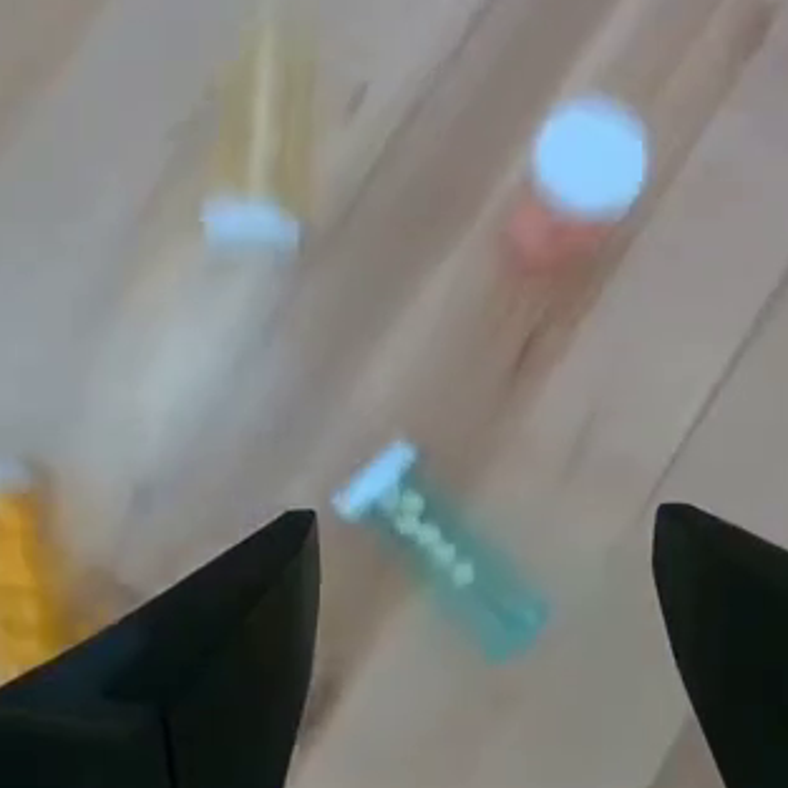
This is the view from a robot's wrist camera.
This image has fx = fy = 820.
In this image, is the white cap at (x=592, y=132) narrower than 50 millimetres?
Yes
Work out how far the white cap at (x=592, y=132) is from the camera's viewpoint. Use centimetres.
18.6
